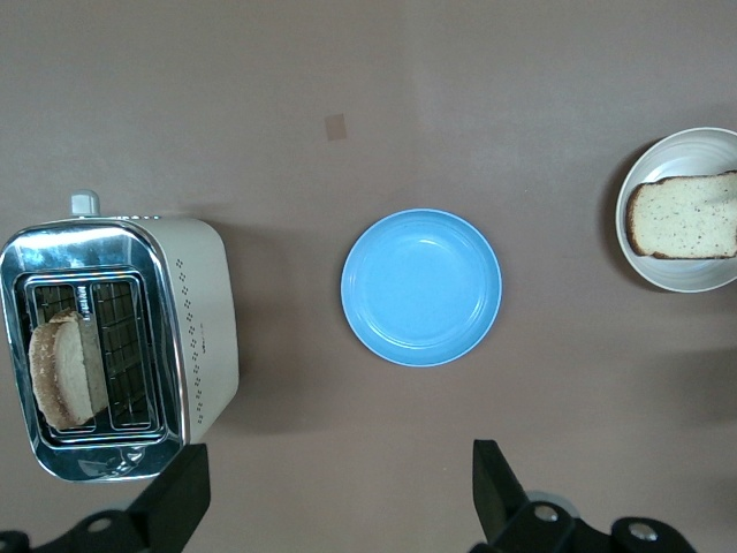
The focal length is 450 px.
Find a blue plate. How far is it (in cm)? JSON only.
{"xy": [420, 285], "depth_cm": 56.9}
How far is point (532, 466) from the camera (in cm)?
61.4
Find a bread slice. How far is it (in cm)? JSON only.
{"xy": [682, 218], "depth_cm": 54.5}
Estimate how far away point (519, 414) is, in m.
0.60
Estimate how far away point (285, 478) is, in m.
0.62
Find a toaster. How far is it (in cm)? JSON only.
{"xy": [144, 279], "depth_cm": 39.4}
